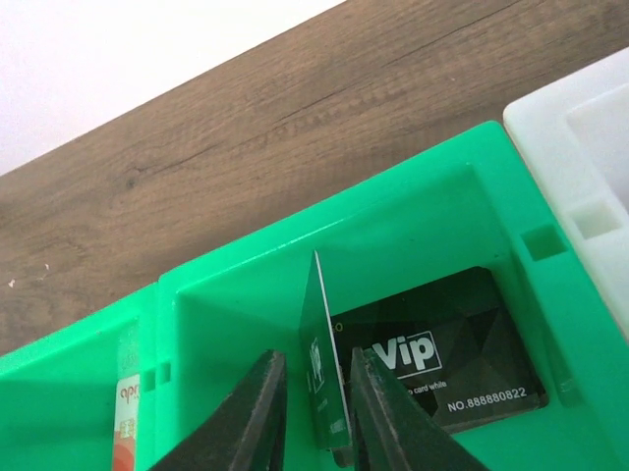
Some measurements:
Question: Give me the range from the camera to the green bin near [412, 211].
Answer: around 11.2 centimeters

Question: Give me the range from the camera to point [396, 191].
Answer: around 10.6 centimeters

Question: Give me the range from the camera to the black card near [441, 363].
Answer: around 14.9 centimeters

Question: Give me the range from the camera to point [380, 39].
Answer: around 23.7 centimeters

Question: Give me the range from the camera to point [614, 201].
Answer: around 7.6 centimeters

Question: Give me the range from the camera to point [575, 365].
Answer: around 7.1 centimeters

